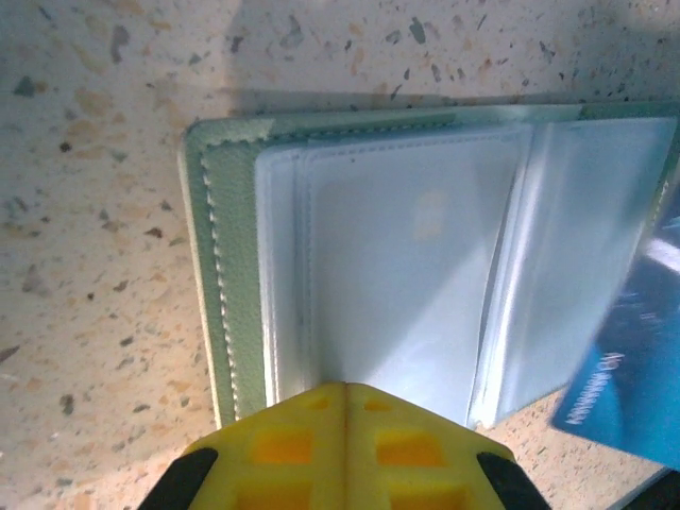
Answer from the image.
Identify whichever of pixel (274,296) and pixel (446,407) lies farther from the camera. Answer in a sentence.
Out of pixel (274,296) and pixel (446,407), the one further from the camera is pixel (446,407).
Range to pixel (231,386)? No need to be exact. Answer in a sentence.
The photo places pixel (231,386) at a depth of 86 mm.
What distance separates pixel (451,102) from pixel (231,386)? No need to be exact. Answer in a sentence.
Measured in 3D, the distance from pixel (451,102) to pixel (231,386) is 78 mm.
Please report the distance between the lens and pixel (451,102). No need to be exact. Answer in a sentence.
The camera is separated from pixel (451,102) by 92 mm.
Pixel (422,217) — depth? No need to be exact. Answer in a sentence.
The depth at pixel (422,217) is 88 mm.
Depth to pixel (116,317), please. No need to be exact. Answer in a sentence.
The z-distance from the camera to pixel (116,317) is 73 mm.
